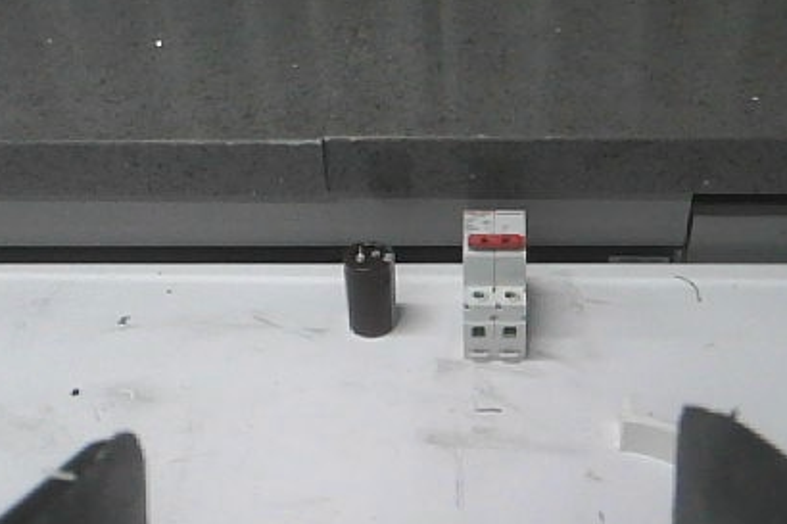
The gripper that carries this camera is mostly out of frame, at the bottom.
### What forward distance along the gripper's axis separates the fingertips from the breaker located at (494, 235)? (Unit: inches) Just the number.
15.4

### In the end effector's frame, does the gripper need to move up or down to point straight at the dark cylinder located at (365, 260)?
down

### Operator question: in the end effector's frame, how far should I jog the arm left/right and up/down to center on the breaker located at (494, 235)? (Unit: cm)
right: 4.6 and down: 10.8

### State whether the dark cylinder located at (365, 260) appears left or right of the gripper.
left

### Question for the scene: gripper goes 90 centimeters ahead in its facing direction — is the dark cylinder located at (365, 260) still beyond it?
No

